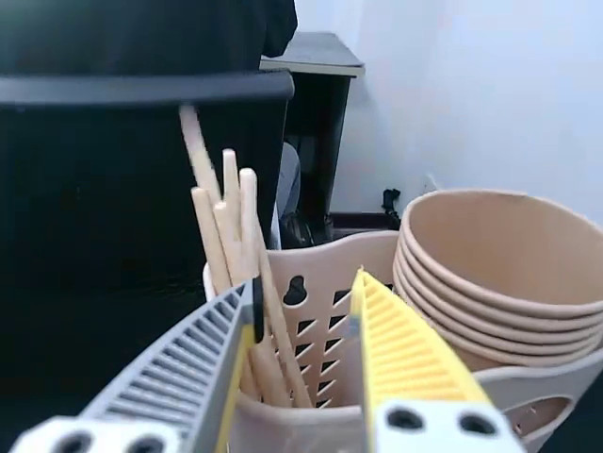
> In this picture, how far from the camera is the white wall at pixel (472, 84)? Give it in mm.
1265 mm
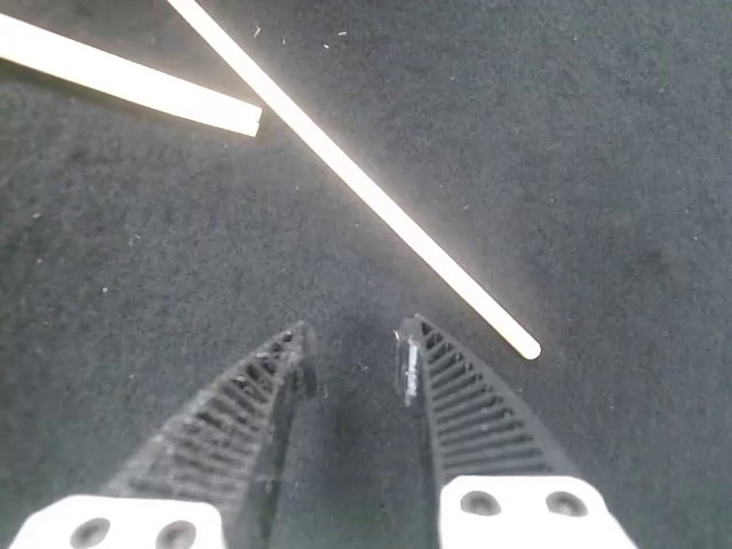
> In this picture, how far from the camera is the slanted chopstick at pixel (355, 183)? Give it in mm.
160 mm
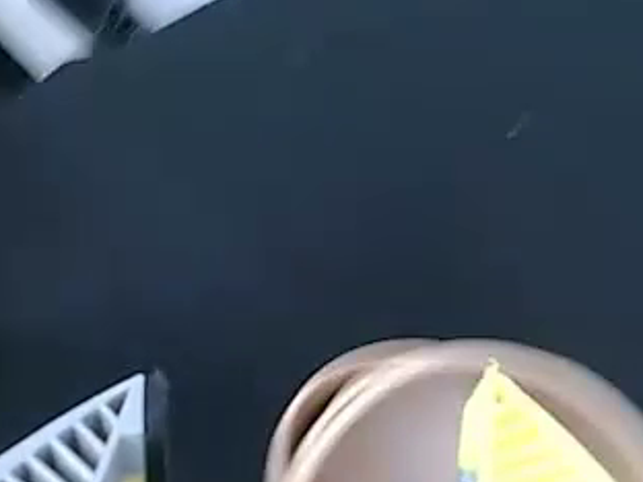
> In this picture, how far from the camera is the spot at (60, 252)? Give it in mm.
387 mm
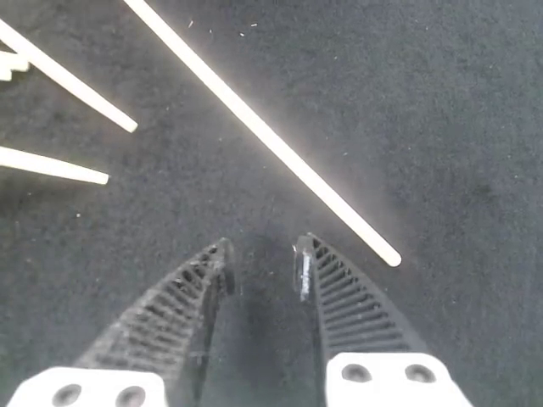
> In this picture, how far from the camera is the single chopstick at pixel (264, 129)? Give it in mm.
161 mm
